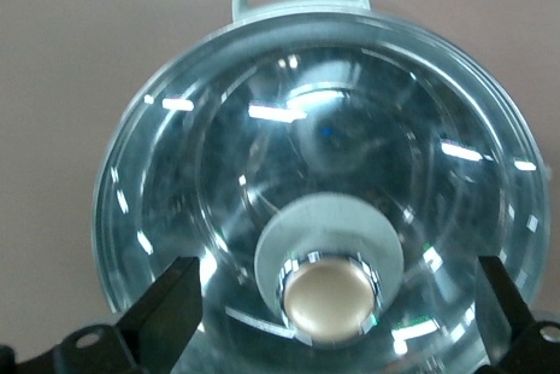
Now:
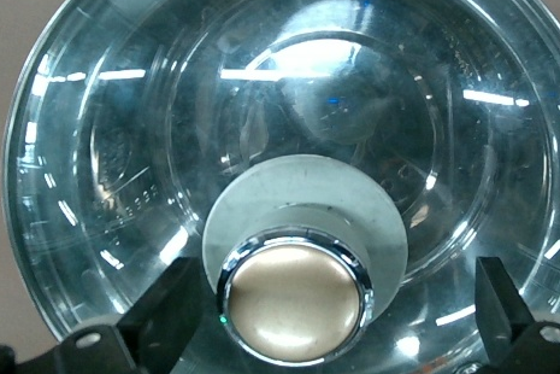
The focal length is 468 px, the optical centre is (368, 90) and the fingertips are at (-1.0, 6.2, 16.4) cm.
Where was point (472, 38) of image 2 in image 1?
[452, 105]
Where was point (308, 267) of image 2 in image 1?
[342, 276]
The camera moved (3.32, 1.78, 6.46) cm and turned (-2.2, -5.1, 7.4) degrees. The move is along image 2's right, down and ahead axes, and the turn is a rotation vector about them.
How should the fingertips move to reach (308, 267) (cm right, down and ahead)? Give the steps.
Same point in image 1: (342, 276)
Lens distortion: small
Corrected for the turn = (342, 276) rotated by (2.2, 5.1, -7.4) degrees = (406, 255)
Shift in x = 406 - 308 = 98 px
Pixels from centre = 406 - 368 = 38 px
Depth = (focal length × move right - pixels from centre × move ahead) / shift = (468 × 3.32 - 38 × 6.46) / 98 = (1553.76 - 245.48) / 98 = 1308.28 / 98 = 13.3 cm
Right of the camera = (x - centre x) × depth / focal length = (308 - 368) × 13.3 / 468 = -1.7 cm
Down from the camera = (y - centre y) × depth / focal length = (267 - 90) × 13.3 / 468 = 5.0 cm
Offset = (right, down, depth) - fingertips = (-1.7, 5.0, 13.3) - (-1.0, 6.2, 16.4) = (-0.7, -1.2, -3.1) cm
Between the fingers? maybe
